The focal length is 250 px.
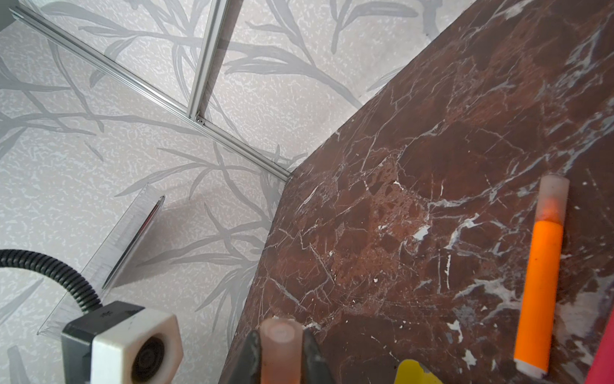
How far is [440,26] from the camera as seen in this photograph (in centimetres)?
51.6

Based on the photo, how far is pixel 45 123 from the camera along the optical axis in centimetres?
62.2

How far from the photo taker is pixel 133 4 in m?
0.602

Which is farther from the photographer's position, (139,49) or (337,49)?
(139,49)

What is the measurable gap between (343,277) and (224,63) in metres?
0.602

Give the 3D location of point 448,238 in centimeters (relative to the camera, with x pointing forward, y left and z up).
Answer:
(27.9, -14.2, -4.5)

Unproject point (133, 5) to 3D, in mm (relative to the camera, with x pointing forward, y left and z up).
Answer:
(602, 441, 443)

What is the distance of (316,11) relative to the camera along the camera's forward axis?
542 mm

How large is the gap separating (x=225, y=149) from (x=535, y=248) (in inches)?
33.49

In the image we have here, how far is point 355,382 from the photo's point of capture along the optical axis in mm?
285

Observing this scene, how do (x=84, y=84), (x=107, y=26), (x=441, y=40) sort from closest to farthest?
(x=441, y=40) → (x=107, y=26) → (x=84, y=84)

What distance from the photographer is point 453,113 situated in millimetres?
362

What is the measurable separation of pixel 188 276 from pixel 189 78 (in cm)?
55.1

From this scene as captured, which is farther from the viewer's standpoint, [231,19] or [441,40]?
[231,19]

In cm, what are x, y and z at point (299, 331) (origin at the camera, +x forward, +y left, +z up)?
(8.9, 0.3, -4.6)

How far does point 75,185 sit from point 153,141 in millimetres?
240

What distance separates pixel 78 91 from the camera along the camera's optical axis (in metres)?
0.691

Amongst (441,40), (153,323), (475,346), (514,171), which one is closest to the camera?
(153,323)

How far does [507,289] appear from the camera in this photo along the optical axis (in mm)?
217

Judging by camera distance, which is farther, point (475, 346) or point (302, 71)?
point (302, 71)

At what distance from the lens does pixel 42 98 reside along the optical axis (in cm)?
63.5

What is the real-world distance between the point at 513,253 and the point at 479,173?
3.53 inches

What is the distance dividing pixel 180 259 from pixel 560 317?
0.748 metres
